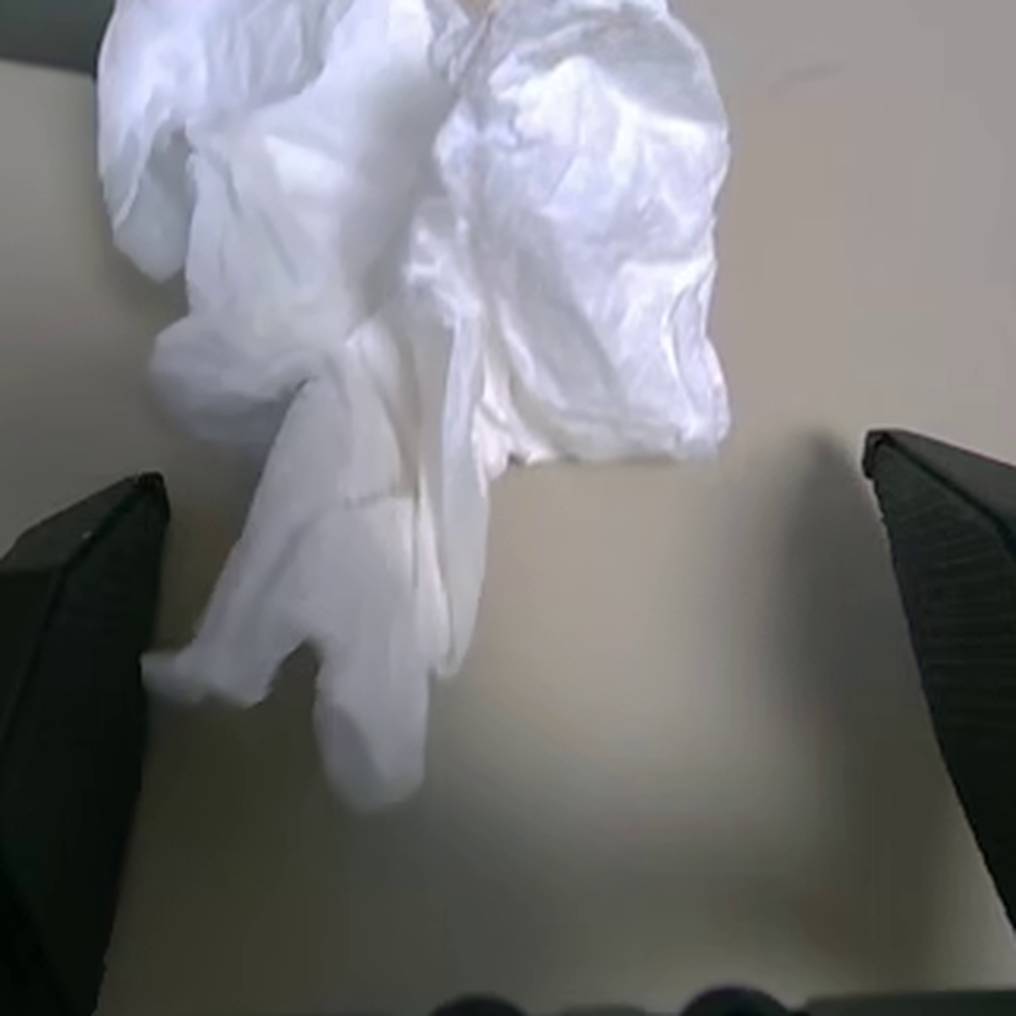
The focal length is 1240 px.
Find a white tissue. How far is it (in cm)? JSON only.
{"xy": [432, 218], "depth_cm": 10.8}
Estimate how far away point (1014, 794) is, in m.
0.090
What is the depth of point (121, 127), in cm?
12.3
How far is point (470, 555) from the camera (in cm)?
11.7
